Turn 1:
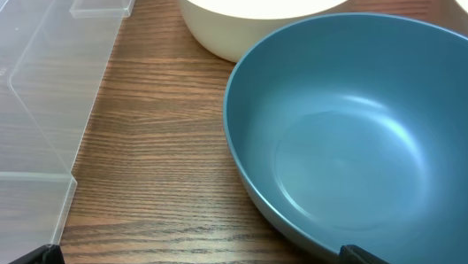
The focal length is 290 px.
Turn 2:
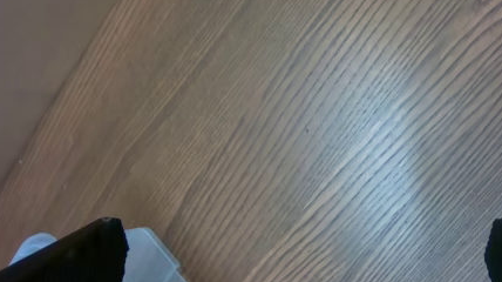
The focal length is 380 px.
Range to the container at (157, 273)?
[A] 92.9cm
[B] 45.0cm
[B]
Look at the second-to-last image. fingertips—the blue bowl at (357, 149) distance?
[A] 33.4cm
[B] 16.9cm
[B]
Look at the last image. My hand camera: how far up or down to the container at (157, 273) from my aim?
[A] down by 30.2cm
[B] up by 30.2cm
[A]
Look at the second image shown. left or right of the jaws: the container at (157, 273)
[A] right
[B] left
[B]
